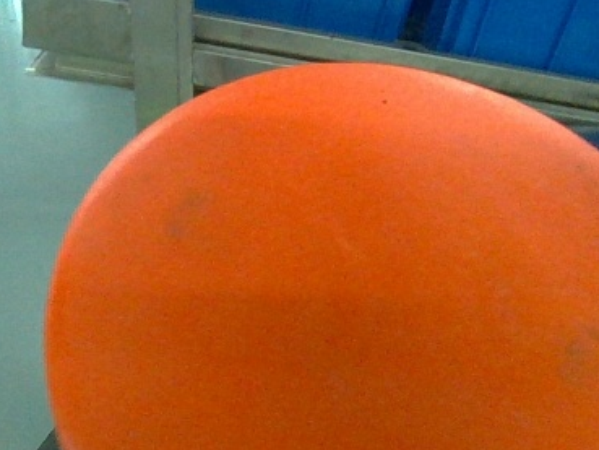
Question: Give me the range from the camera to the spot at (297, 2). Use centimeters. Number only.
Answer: 81.6

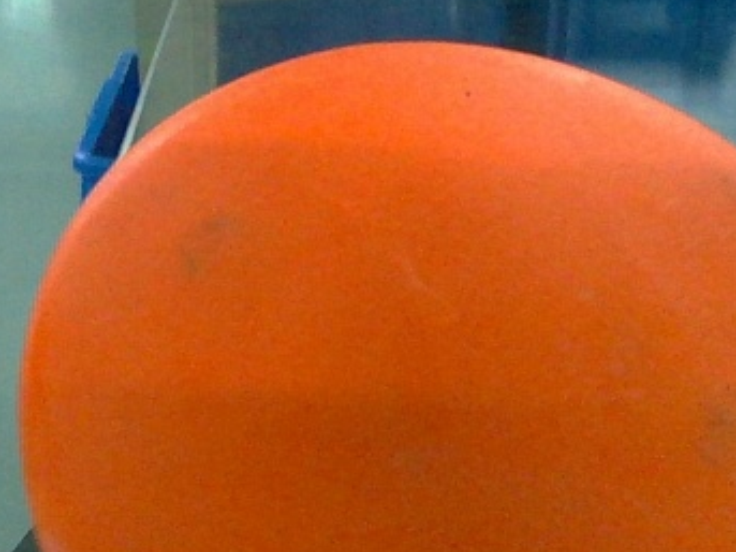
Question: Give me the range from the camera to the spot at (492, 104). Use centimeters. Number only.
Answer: 7.7

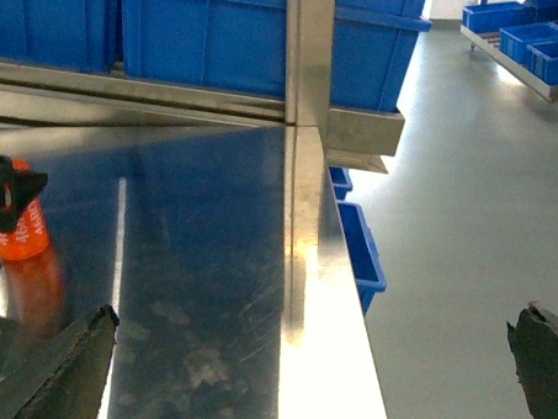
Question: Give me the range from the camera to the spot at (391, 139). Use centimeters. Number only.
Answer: 82.2

